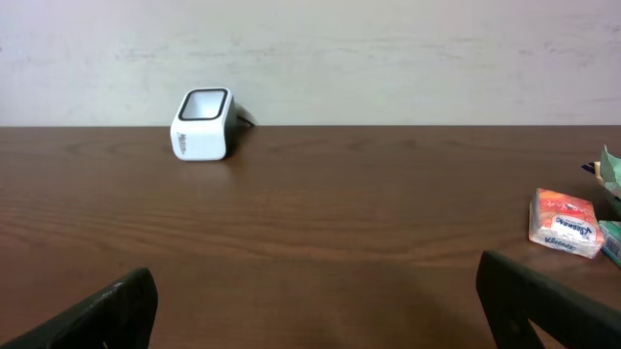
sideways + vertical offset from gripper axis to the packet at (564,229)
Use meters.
0.251 m to the right and 0.106 m down.

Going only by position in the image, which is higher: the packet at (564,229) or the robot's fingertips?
The packet at (564,229).

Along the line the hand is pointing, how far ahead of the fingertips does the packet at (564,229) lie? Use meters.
About 0.186 m.

